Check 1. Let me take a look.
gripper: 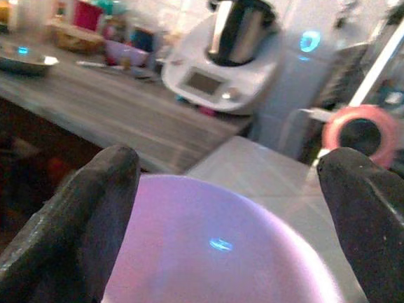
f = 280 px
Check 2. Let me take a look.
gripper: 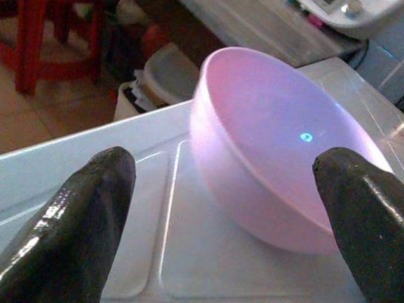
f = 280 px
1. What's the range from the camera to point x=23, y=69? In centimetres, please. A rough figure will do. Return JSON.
{"value_cm": 92}
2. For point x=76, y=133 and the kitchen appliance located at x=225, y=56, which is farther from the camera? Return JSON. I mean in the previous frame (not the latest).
{"value": "kitchen appliance located at x=225, y=56"}
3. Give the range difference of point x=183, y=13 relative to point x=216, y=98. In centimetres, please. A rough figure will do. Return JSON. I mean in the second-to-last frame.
{"value_cm": 28}
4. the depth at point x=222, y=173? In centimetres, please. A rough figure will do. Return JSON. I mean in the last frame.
{"value_cm": 13}
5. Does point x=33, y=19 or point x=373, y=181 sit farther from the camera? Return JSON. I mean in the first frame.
{"value": "point x=33, y=19"}
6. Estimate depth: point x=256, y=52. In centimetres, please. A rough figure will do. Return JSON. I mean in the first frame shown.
{"value_cm": 76}
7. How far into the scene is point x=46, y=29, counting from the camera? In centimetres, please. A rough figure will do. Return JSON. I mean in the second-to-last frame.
{"value_cm": 82}
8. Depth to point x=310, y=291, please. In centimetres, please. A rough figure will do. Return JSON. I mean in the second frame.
{"value_cm": 16}
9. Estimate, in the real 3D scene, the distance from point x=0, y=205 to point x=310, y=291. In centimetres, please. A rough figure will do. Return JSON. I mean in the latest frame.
{"value_cm": 16}
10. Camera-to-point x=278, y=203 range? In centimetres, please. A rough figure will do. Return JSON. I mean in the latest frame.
{"value_cm": 11}
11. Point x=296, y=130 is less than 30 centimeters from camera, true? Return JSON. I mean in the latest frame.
{"value": true}
